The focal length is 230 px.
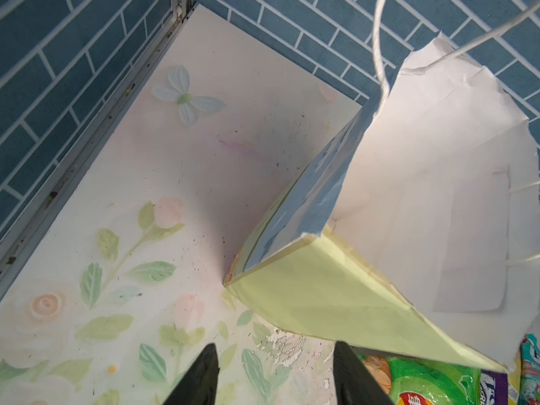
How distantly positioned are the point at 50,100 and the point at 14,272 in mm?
215

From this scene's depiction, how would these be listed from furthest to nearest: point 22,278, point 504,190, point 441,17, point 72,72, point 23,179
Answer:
point 441,17
point 72,72
point 23,179
point 22,278
point 504,190

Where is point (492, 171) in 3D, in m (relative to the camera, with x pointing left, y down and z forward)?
(-0.196, -0.025, 0.196)

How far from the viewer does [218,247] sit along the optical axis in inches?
13.23

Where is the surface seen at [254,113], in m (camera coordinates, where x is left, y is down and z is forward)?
(0.030, -0.156, 0.445)

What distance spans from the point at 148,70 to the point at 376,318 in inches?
18.43

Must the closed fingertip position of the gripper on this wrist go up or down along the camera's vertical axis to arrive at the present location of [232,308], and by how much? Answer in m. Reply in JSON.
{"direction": "down", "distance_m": 0.084}

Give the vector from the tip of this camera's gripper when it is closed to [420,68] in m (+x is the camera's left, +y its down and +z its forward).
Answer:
(-0.107, -0.147, 0.077)

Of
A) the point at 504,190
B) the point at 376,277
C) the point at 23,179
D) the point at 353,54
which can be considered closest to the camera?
the point at 376,277

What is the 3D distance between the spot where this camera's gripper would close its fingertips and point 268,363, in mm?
260

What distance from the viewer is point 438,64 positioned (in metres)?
0.177

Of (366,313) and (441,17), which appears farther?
(441,17)

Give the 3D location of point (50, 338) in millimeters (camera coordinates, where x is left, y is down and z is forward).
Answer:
(240, 138, 244)

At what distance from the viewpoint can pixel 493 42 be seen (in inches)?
16.12

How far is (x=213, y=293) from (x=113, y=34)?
42.7cm

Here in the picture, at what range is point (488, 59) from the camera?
0.431m

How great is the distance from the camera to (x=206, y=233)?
1.107 feet

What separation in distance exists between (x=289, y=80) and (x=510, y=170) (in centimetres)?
42.3

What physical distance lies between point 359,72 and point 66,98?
0.536 m

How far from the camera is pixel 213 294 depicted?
12.27 inches

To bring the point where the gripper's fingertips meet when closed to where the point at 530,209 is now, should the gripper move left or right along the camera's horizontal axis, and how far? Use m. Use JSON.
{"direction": "right", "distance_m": 0.191}

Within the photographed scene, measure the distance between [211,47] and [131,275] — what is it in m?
0.414

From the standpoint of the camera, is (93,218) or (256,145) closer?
(93,218)

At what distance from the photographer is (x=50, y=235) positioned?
279mm

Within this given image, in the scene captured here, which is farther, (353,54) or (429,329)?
(353,54)

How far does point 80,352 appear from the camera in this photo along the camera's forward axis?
0.247 metres

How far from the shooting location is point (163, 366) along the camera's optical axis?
0.266 m
